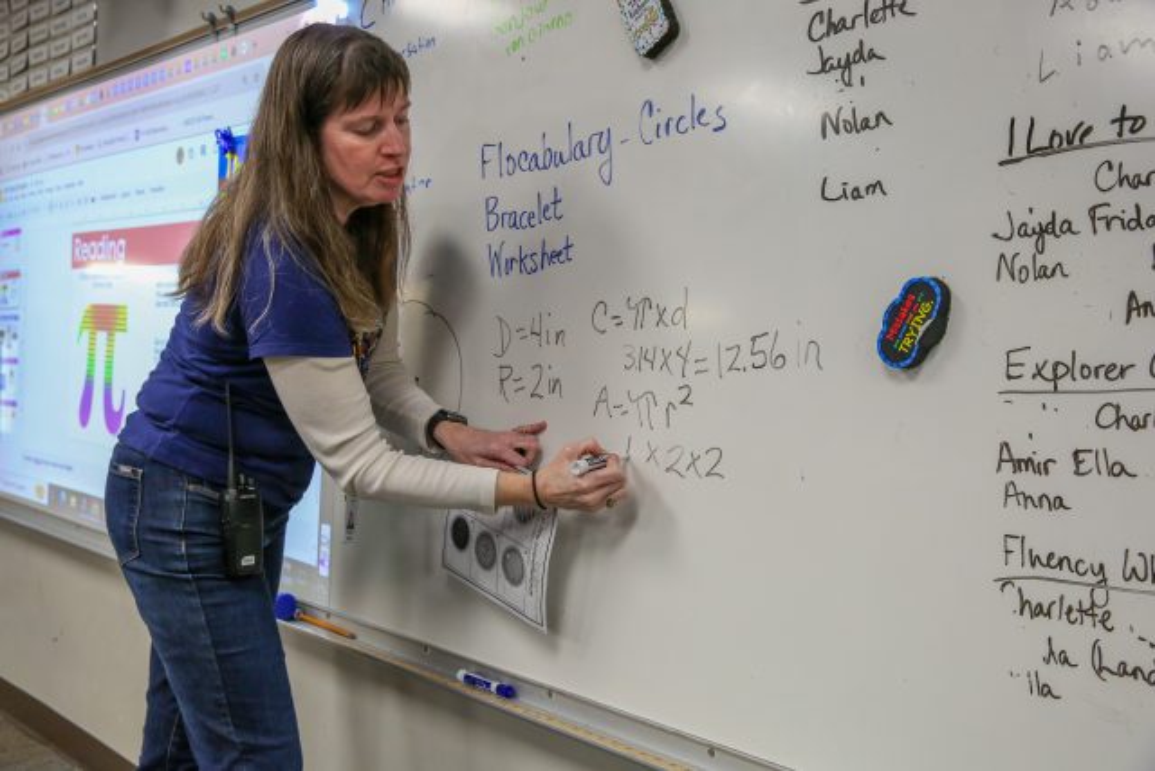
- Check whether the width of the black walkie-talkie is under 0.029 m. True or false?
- false
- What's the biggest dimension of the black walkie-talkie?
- roughly 0.25 m
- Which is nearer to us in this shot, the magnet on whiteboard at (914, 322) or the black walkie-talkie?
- the magnet on whiteboard
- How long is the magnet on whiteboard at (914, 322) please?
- roughly 0.11 m
